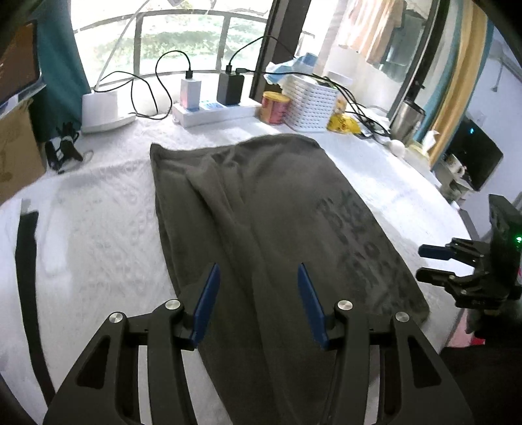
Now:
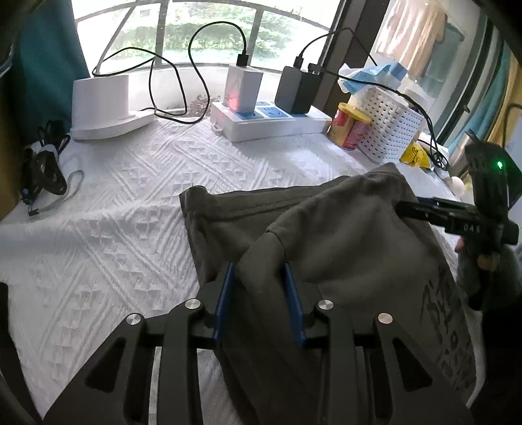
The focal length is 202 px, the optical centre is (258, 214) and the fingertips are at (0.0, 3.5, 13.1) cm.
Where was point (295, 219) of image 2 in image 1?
[210, 157]
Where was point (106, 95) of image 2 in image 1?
[103, 104]
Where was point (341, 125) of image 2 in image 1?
[265, 107]
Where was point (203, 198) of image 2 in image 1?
[158, 149]
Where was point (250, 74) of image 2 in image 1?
[192, 83]
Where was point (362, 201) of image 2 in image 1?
[267, 148]
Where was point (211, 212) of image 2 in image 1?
[163, 154]
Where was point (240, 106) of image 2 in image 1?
[188, 104]
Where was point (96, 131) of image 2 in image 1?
[99, 126]
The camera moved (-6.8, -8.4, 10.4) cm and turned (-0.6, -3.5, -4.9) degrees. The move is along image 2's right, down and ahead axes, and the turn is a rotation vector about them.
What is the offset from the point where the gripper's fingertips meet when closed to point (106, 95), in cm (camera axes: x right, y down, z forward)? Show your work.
In image 1: (103, 104)
Lens distortion: too large to triangulate
Depth by eye ≈ 14.6 cm
Right of the camera ≈ -17.0 cm
Down from the camera ≈ -13.3 cm
From the fingertips = (right, down, depth) - fingertips = (-17.0, -13.3, 14.6) - (0.0, 3.5, 13.1) = (-17.0, -16.8, 1.5) cm
Between the fingers? no
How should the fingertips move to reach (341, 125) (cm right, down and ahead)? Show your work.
In image 1: (265, 107)
Lens distortion: too large to triangulate
Depth by eye ≈ 26.2 cm
Right of the camera ≈ 12.3 cm
Down from the camera ≈ -13.3 cm
From the fingertips = (right, down, depth) - fingertips = (12.3, -13.3, 26.2) - (0.0, 3.5, 13.1) = (12.3, -16.8, 13.1) cm
Between the fingers? no
